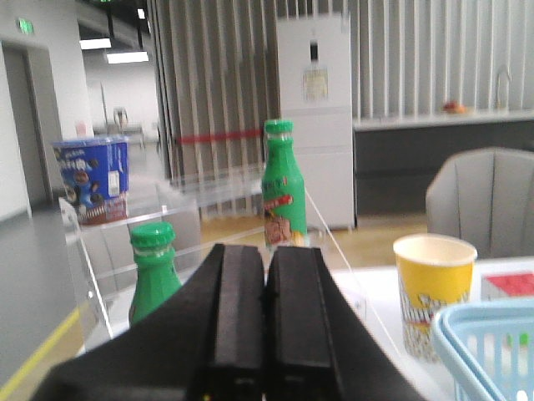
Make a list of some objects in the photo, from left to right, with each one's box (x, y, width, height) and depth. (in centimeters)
1. blue snack canister: [52, 136, 76, 89]; 49.7 cm
2. green bottle: [129, 221, 52, 104]; 40.9 cm
3. green bottle: [262, 119, 45, 129]; 58.3 cm
4. yellow paper cup: [393, 234, 84, 128]; 59.3 cm
5. gray chair: [426, 148, 108, 110]; 174.3 cm
6. light blue plastic basket: [431, 298, 103, 103]; 46.2 cm
7. red box: [481, 272, 53, 28]; 67.5 cm

